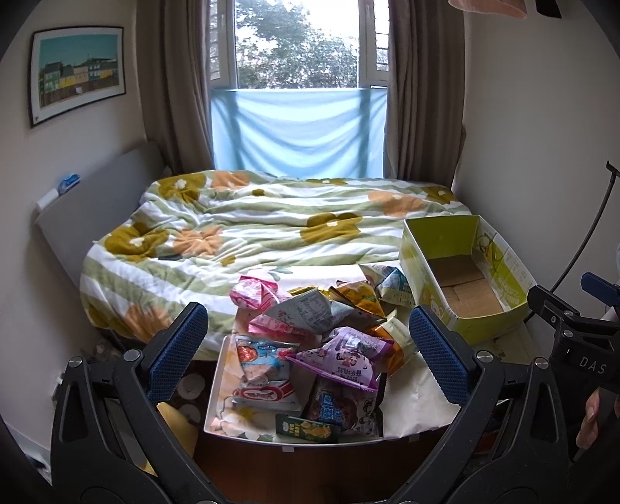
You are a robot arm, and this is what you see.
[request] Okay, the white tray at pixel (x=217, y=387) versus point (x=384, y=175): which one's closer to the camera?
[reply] the white tray at pixel (x=217, y=387)
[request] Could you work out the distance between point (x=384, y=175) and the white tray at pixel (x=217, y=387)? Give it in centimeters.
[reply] 161.6 cm
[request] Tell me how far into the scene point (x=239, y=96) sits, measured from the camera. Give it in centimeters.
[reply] 138.6 cm
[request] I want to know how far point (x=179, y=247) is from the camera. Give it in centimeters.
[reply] 106.7 cm
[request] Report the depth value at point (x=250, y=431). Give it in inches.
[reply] 12.5 in
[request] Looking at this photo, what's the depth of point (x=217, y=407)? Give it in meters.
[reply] 0.356 m
